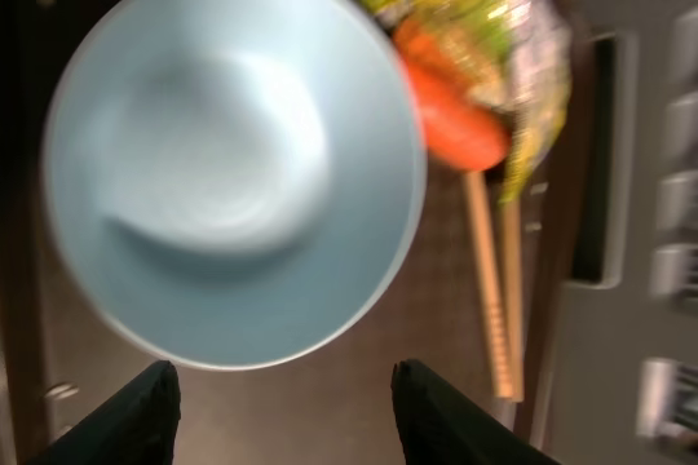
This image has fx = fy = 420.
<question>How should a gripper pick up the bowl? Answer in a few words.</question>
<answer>Pinch it by the rim.</answer>
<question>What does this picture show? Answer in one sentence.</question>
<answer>A pale blue-grey bowl sits on a brown surface beside an orange item, a shiny plastic wrapper and a pair of thin wooden sticks, with dark gripper fingers at the bottom edge.</answer>
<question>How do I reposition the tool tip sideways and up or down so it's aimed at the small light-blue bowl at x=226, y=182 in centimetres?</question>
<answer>2.3cm to the left and 1.7cm up</answer>
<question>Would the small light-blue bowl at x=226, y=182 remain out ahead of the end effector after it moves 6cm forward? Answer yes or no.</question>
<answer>Yes</answer>
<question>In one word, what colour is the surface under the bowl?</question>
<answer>Brown</answer>
